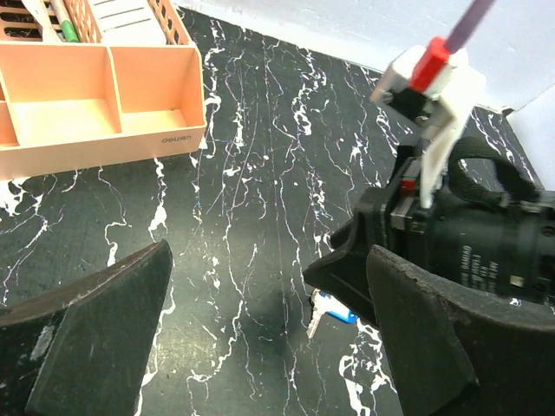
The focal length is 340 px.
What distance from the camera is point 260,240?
14.19 inches

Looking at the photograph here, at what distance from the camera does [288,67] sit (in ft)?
1.75

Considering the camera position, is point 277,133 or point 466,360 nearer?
point 466,360

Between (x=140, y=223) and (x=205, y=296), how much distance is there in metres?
0.09

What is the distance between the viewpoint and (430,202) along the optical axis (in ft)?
0.60

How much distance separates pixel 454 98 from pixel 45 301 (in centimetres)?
17.6

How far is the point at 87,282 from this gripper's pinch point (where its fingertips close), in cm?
7.2

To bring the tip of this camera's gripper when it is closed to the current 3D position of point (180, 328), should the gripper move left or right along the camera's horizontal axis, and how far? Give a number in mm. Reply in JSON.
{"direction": "left", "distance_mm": 75}

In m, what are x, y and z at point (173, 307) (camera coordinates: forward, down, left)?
(0.295, 0.084, 0.085)

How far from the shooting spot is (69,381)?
0.08m

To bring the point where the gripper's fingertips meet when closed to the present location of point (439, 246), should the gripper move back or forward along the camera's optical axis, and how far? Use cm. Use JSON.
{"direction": "forward", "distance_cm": 3.9}

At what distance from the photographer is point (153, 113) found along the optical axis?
38.3 cm

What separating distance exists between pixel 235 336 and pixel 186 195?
14.9cm

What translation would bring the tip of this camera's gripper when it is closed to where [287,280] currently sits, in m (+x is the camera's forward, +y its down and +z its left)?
(0.201, 0.053, -0.018)

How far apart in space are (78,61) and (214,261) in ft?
0.70

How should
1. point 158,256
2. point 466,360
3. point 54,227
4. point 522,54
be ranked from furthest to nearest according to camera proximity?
point 522,54, point 54,227, point 158,256, point 466,360

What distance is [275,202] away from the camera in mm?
392

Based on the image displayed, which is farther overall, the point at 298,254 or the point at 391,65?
the point at 298,254

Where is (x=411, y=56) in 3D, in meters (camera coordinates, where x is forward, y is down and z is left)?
(0.170, -0.077, -0.071)

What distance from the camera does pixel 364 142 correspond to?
1.685ft

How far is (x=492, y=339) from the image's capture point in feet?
0.21

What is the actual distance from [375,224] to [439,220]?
0.121 ft

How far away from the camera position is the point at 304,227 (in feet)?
1.28

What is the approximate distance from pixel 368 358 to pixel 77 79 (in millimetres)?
386

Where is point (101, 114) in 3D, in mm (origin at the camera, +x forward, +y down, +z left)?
(330, -93, 166)

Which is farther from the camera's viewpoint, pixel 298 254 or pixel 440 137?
pixel 298 254

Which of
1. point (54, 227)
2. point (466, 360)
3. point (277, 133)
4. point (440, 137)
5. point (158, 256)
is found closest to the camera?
point (466, 360)
